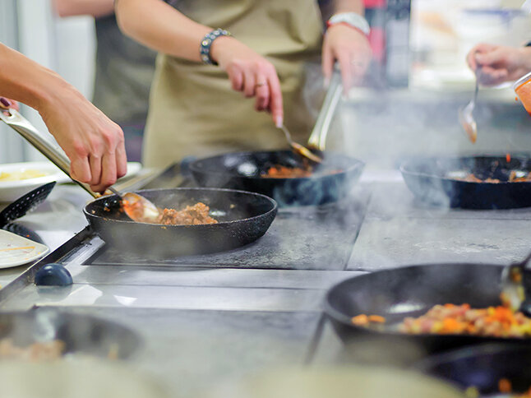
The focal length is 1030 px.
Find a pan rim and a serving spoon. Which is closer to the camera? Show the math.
Pan rim: at (468, 336), depth ≈ 95.7 cm
Serving spoon: at (469, 111), depth ≈ 163.0 cm
Compare the depths: 95.7 < 163.0
Answer: pan rim
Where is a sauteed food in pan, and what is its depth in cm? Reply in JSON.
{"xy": [472, 321], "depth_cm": 103.3}
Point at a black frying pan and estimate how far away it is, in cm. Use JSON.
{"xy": [457, 291], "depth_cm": 112.7}
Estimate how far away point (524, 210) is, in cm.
149.1
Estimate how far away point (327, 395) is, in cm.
86.2
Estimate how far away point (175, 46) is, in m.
1.582
